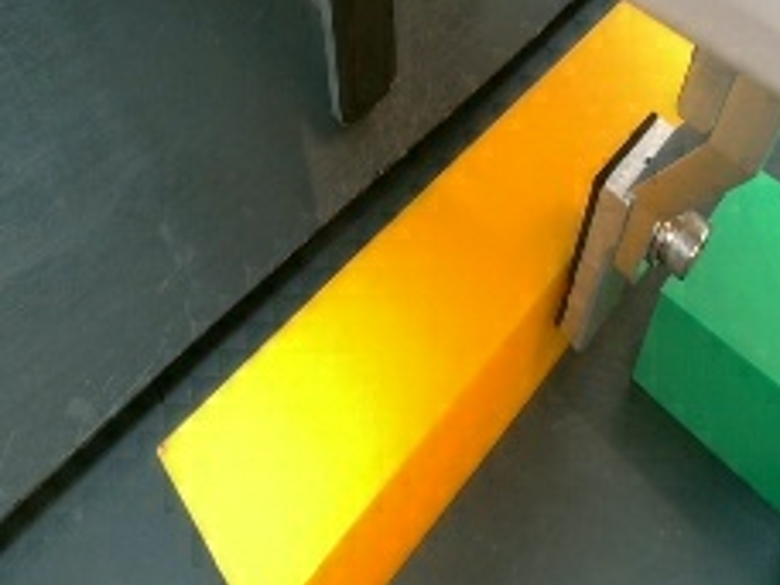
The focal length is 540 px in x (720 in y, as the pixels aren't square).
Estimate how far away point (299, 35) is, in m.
0.17
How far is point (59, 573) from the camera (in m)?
0.13
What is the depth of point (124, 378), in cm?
14.3
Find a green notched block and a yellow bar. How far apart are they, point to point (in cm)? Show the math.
Green notched block: at (768, 350), depth ~ 11.6 cm
Yellow bar: at (316, 470), depth ~ 10.1 cm
Difference across the image ~ 9.6 cm
Depth difference = 11.6 - 10.1 = 1.5 cm
Total distance = sqrt(difference across the image**2 + depth difference**2) = sqrt(9.6**2 + 1.5**2) = 9.7 cm
